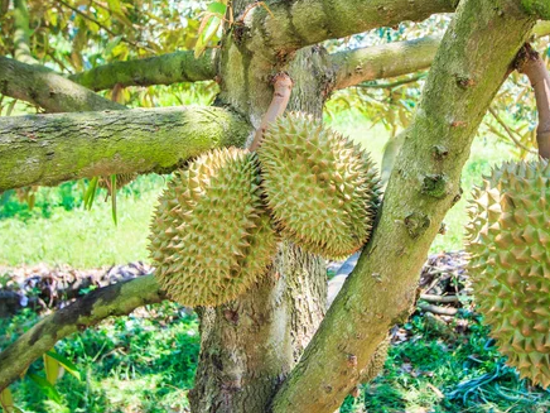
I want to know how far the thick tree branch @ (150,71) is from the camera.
5.2 feet.
